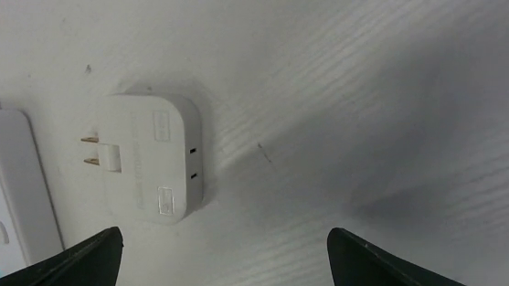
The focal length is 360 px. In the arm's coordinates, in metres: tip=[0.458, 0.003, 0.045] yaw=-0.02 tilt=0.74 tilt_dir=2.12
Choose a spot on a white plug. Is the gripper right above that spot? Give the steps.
White plug: pixel (152, 156)
Spot straight below the gripper: (254, 213)
Error right in the picture ≈ -0.047 m
Error up in the picture ≈ 0.028 m
Picture right, in the arm's axes = (cos(yaw), sin(yaw)) = (cos(-0.02), sin(-0.02)) = (1.000, -0.020)
Picture up, in the arm's axes = (-sin(yaw), cos(yaw)) = (0.020, 1.000)
Move = error right × picture right + error up × picture up = -0.047 × (1.000, -0.020) + 0.028 × (0.020, 1.000) = (-0.046, 0.029) m
Goal = tip + move = (0.458, 0.003) + (-0.046, 0.029) = (0.412, 0.032) m
Distance to move = √((-0.046)² + 0.029²) = 0.054 m
Lined up (within 0.02 m)? 0.054 ≥ 0.02, so no
